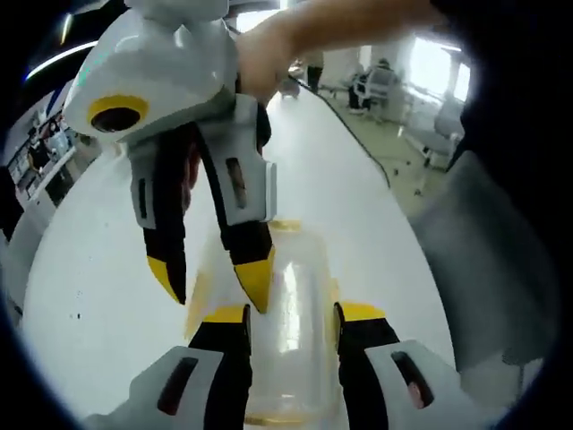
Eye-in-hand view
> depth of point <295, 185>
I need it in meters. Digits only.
0.343
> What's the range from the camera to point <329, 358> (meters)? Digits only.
0.156
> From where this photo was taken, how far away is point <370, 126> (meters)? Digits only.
2.622
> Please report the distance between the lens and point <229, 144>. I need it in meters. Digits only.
0.087
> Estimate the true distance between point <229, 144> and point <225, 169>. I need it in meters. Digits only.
0.013
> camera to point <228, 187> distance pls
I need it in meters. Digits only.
0.093
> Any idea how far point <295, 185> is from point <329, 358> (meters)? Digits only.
0.280
